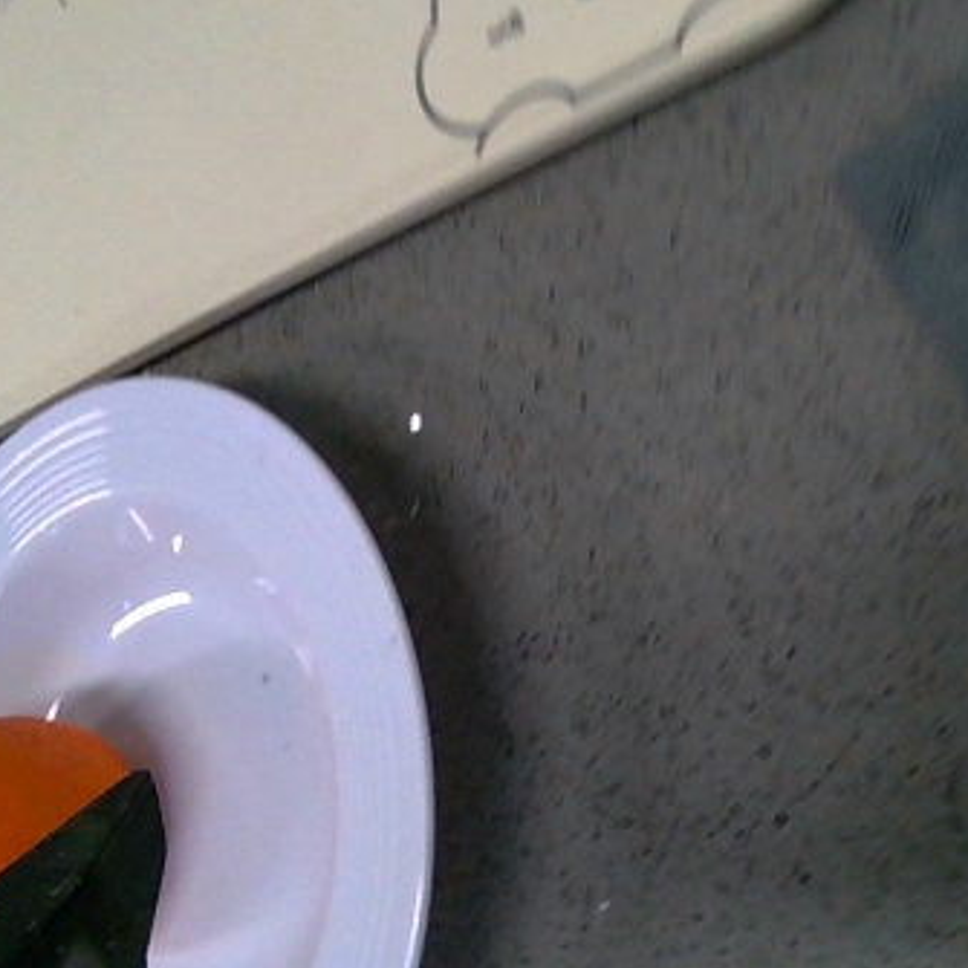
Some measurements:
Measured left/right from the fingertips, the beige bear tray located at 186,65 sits 115 mm to the left.
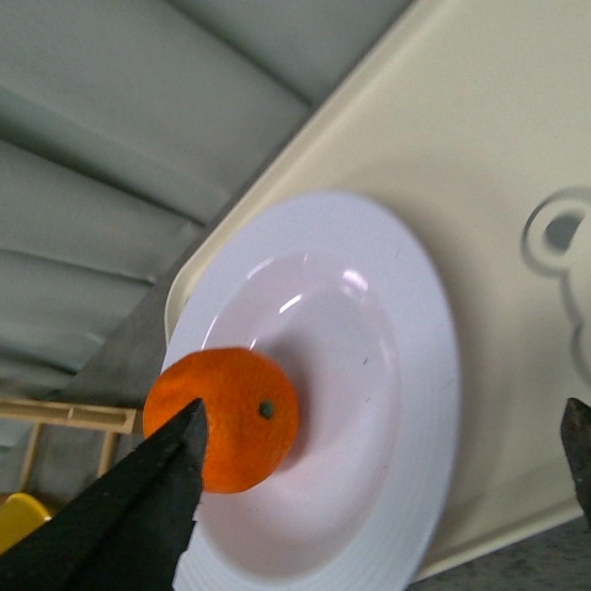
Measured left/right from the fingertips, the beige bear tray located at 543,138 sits 78 mm to the right.
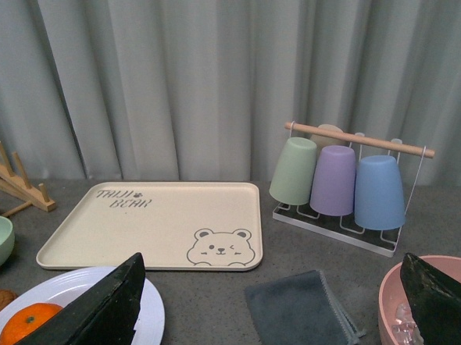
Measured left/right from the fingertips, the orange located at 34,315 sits 249 mm to the left.
